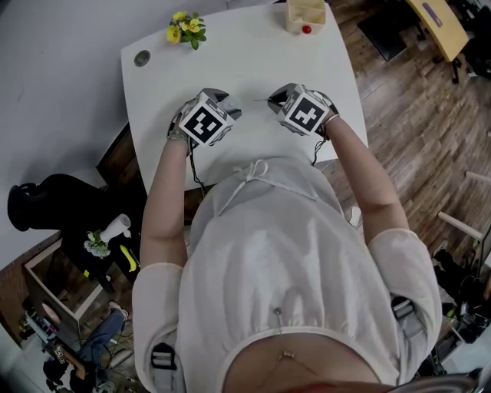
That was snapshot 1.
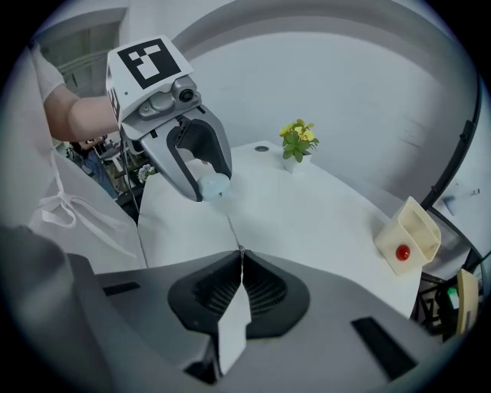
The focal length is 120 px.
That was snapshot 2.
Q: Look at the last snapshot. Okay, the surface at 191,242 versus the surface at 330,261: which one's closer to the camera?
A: the surface at 330,261
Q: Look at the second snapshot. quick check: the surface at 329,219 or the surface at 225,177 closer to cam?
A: the surface at 225,177
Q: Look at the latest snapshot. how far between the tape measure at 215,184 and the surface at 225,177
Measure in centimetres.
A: about 2 cm
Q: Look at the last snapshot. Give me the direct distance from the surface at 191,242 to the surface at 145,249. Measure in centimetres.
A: about 12 cm
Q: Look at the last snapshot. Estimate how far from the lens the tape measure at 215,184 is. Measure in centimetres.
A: about 15 cm
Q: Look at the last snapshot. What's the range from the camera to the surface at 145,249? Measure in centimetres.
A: about 20 cm
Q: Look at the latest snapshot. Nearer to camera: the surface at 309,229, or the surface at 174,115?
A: the surface at 174,115
